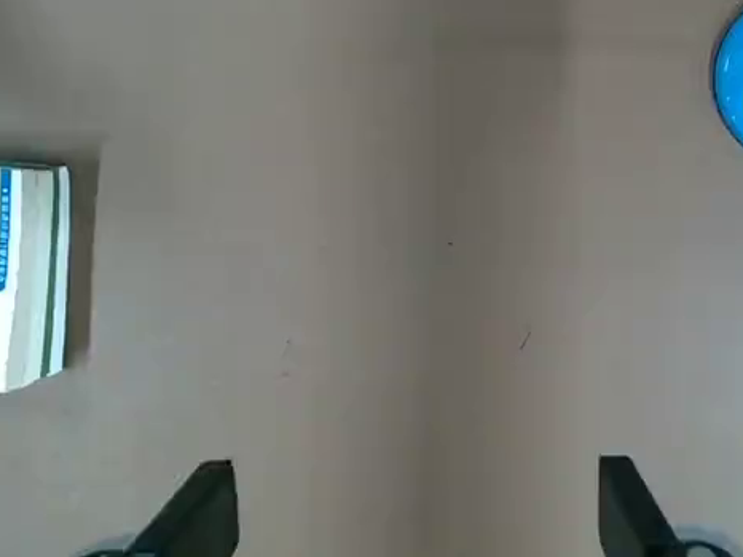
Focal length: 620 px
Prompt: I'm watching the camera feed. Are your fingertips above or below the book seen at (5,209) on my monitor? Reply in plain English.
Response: In the shot, the fingertips are below the book seen at (5,209).

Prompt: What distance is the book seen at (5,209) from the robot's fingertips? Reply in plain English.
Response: The gap from the gripper tips to the book seen at (5,209) is around 17.6 inches.

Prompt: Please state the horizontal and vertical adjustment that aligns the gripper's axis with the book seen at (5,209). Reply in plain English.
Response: The alignment correction needed for the book seen at (5,209) in the end effector's frame is 12.8 inches left and 1.8 inches up.

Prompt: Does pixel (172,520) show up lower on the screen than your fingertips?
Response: Yes.

